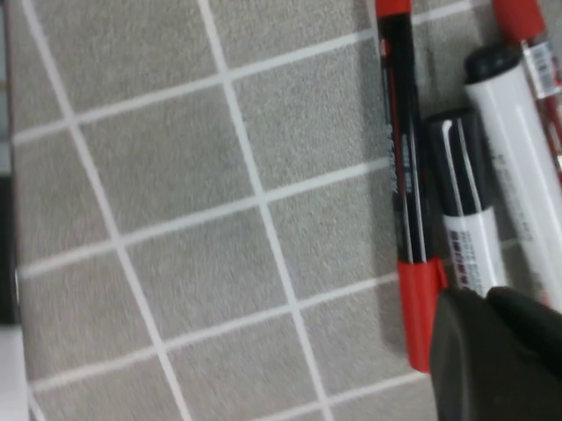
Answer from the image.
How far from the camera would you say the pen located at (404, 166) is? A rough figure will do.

around 6 in

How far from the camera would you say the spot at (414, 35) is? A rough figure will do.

around 6 in

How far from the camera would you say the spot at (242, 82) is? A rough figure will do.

around 6 in

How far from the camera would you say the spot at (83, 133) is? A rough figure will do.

around 6 in

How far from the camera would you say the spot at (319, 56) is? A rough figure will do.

around 6 in

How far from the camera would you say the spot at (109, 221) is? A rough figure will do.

around 7 in

